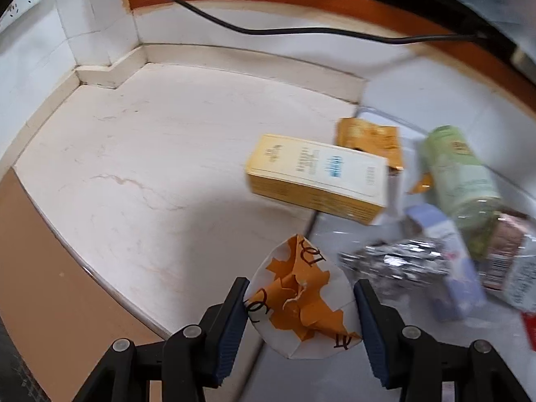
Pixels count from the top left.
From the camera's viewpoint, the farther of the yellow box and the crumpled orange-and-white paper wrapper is the yellow box.
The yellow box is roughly 2.3 inches across.
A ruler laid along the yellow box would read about 4.6 inches.
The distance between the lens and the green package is 8.2 inches.
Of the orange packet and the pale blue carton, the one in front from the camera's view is the pale blue carton.
